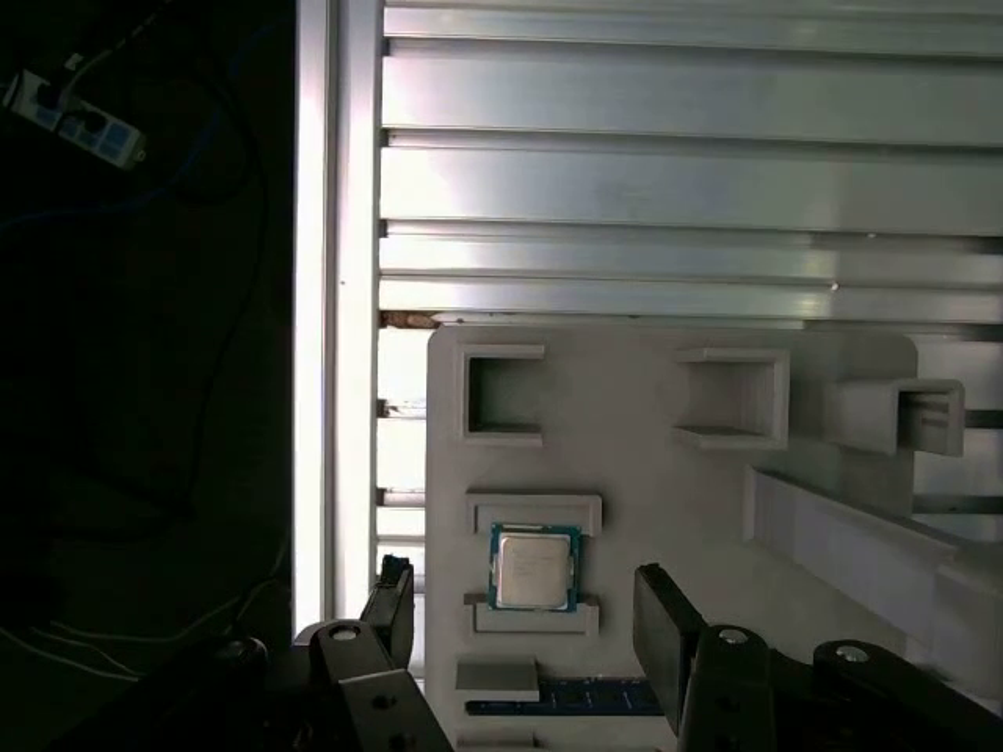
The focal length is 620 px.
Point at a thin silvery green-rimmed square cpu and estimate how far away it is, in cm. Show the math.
Location: (535, 556)
Edges: (491, 565), (578, 569)
Apparent span = sqrt((578 - 491)^2 + (569 - 565)^2) = 87 px
Real span ≈ 3.7 cm
Depth = focal length * real span / apparent span = 620 * 3.7 / 87 = 26.4 cm
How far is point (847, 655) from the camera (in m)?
0.101
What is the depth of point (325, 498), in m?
0.278
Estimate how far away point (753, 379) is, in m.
0.254
